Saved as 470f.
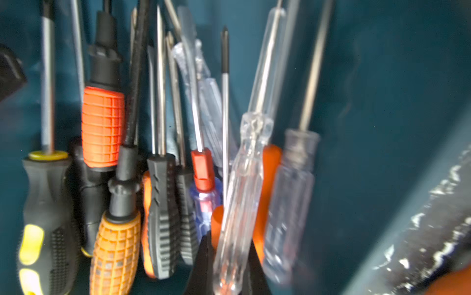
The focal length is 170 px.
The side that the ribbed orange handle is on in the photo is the left.
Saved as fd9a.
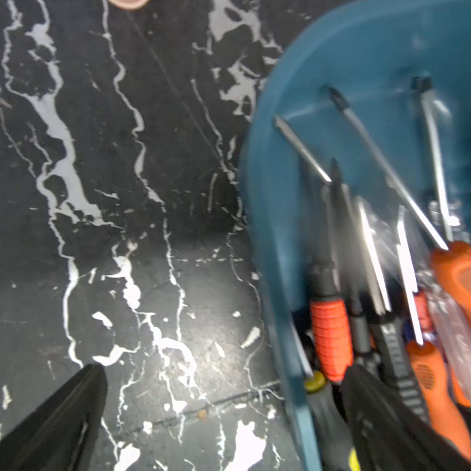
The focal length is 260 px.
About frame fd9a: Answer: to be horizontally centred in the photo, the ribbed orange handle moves left.
